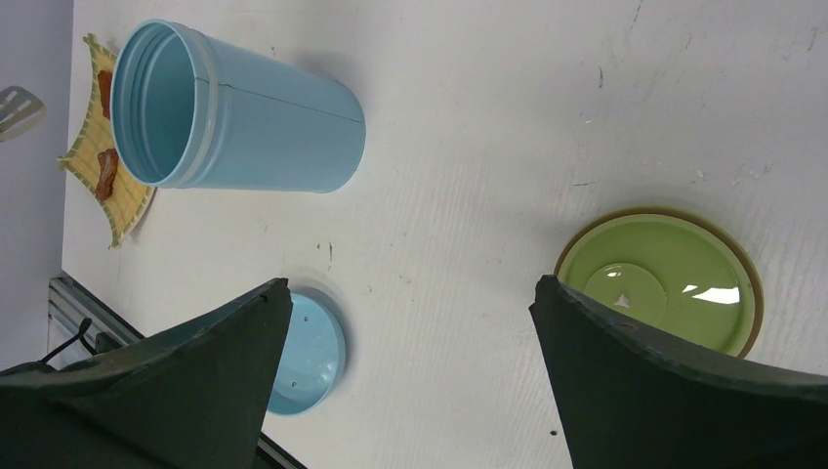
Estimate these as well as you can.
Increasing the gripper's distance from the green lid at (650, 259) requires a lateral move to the left.
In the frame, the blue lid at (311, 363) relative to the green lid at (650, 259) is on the left.
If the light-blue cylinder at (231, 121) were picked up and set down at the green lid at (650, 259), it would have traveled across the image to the right.
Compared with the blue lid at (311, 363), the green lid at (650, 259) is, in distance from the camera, closer.
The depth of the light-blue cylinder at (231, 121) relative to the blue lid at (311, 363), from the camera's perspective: closer.
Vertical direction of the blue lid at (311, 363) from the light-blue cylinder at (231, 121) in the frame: down
